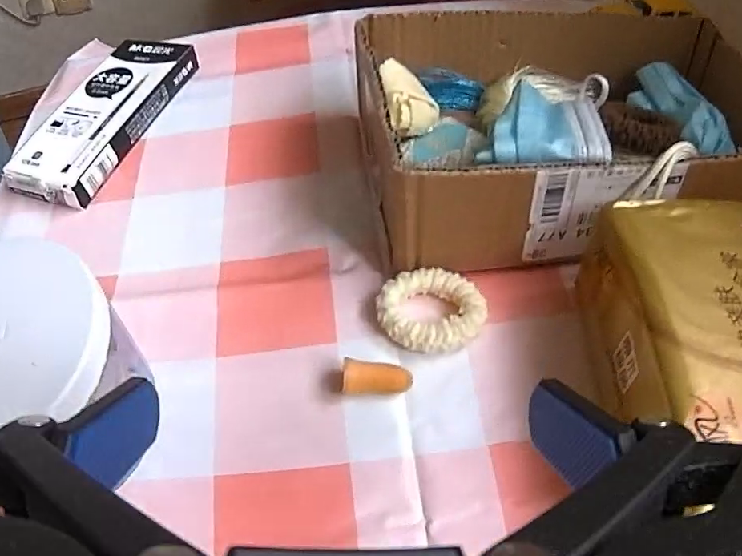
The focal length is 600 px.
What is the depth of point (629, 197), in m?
0.239
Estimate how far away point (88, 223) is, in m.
0.330
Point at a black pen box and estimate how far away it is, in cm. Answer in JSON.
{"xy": [99, 122], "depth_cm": 35.9}
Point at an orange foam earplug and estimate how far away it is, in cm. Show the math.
Location: (361, 376)
Edges: (343, 375), (412, 379)
Size in the image = √((412 - 343)² + (379 - 375)²) = 69 px
Physical size ≈ 2.9 cm
Depth = focal length × physical size / size in the image = 600 × 2.9 / 69 = 25.2 cm
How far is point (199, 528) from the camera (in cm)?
21.3
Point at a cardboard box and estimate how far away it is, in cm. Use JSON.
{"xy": [491, 216], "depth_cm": 25.0}
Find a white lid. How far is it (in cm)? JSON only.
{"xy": [6, 340], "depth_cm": 19.3}
